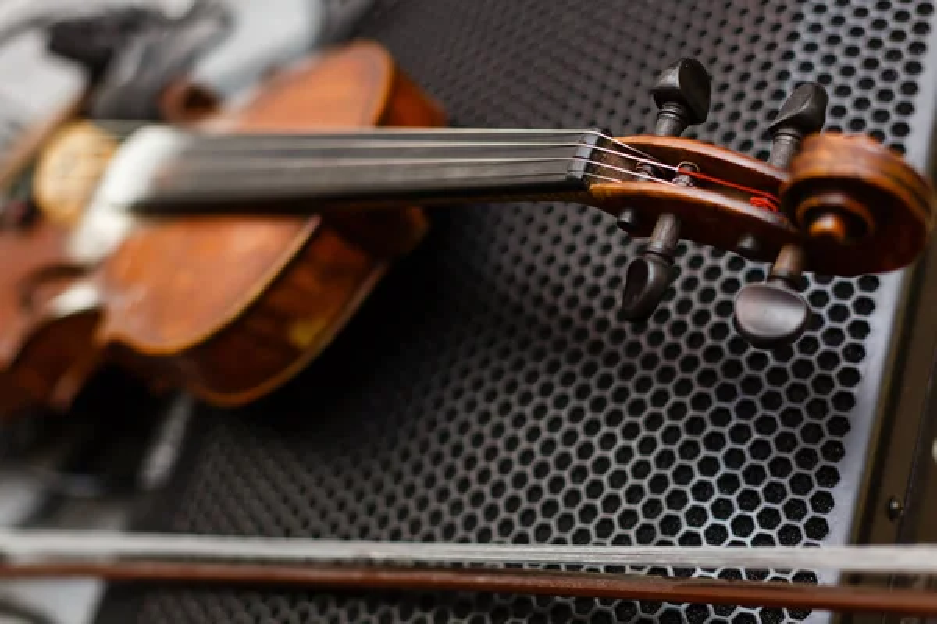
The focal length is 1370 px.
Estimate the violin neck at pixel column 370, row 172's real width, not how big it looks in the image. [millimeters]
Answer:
Around 26 mm across.
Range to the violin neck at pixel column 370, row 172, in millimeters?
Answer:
Looks like 509 mm.
